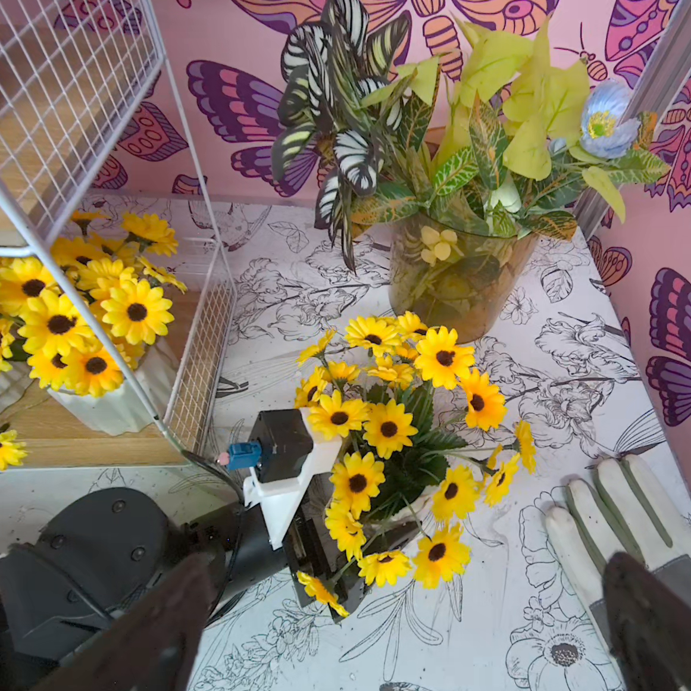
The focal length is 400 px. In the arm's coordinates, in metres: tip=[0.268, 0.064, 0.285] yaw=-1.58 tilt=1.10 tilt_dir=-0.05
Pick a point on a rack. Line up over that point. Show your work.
Rack: pixel (1, 202)
Spot straight below the gripper: (381, 640)
Error right in the image ≈ -0.158 m
Error up in the image ≈ 0.117 m
Image right, in the arm's axes = (cos(yaw), sin(yaw)) = (cos(-1.58), sin(-1.58)) = (-0.009, -1.000)
Image up, in the arm's axes = (-sin(yaw), cos(yaw)) = (1.000, -0.009)
Move = error right × image right + error up × image up = -0.158 × (-0.009, -1.000) + 0.117 × (1.000, -0.009) = (0.118, 0.157) m
New position = tip + move = (0.268, 0.064) + (0.118, 0.157) = (0.386, 0.221) m
Length of the move = √(0.118² + 0.157²) = 0.196 m
Lined up before the move (within 0.02 m)? 0.196 ≥ 0.02, so no
